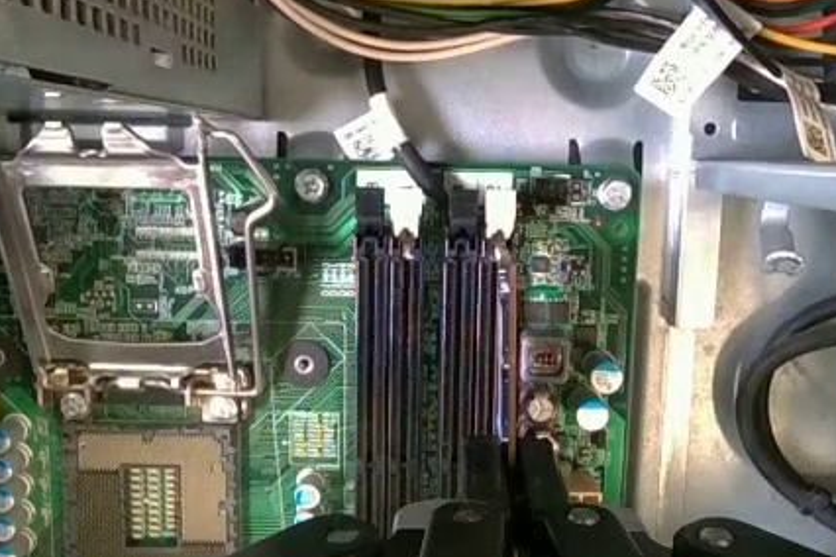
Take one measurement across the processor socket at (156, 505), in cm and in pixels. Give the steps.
True size ≈ 4.2 cm
Opposite edges: (67, 505), (236, 505)
Size in the image = 236 − 67 = 169 px
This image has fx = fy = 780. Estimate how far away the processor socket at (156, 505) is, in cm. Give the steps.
Depth = focal length × true size / size in the image = 780 × 4.2 / 169 = 19.4 cm
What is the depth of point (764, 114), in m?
0.188
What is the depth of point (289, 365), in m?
0.189
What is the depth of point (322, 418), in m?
0.192
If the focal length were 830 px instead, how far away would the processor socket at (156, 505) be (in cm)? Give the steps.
Depth = focal length × true size / size in the image = 830 × 4.2 / 169 = 20.6 cm
